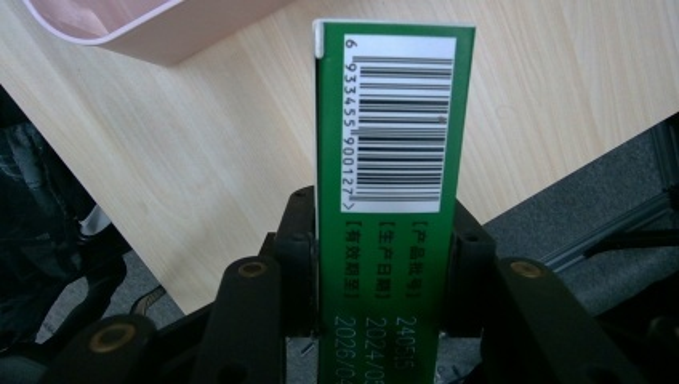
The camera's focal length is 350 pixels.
Prompt: How do the green carton seen at (x=385, y=160) and point (x=606, y=205) compare, which is closer to the camera? Reply in plain English.
Response: Looks like the green carton seen at (x=385, y=160).

Prompt: Point (x=84, y=120) — depth? No need to be exact. Reply in plain English.
Response: 299 millimeters, roughly.

Prompt: Could you estimate how far point (x=128, y=95) is from the camera? No need to be exact. Reply in plain English.
Response: It's 300 millimeters away.

